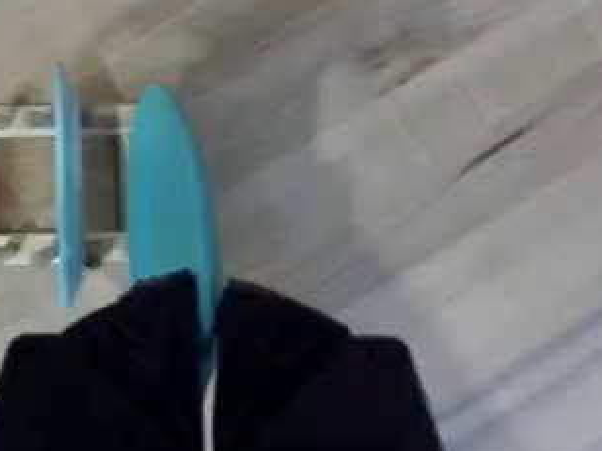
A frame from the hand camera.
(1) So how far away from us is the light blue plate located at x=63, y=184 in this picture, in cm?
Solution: about 26.1 cm
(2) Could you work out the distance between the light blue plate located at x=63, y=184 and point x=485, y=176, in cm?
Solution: about 24.9 cm
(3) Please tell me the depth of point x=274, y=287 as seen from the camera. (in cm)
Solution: about 40.4 cm
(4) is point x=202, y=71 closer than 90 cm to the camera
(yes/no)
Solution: yes
